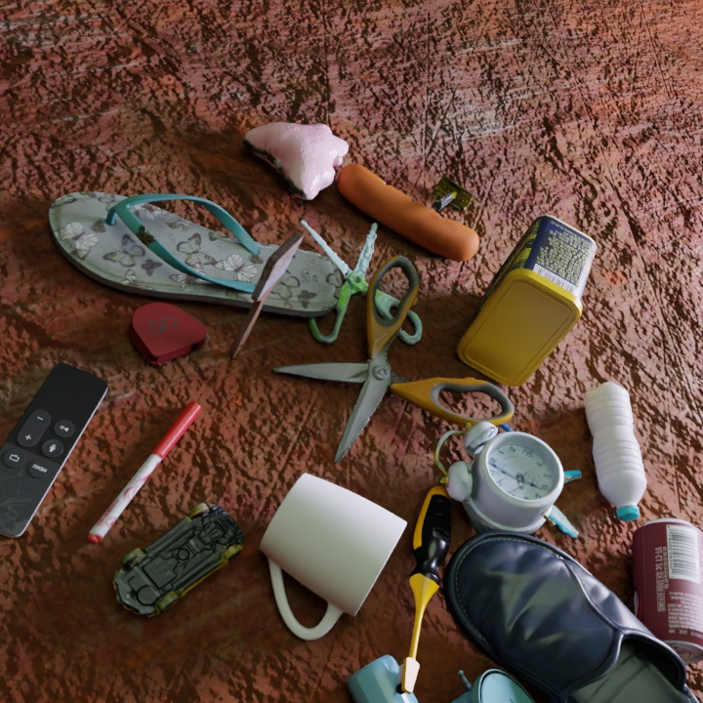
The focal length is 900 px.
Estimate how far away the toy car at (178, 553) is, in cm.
65.9
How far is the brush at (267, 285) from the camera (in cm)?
73.9
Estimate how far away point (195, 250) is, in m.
0.774
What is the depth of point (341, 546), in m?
0.642
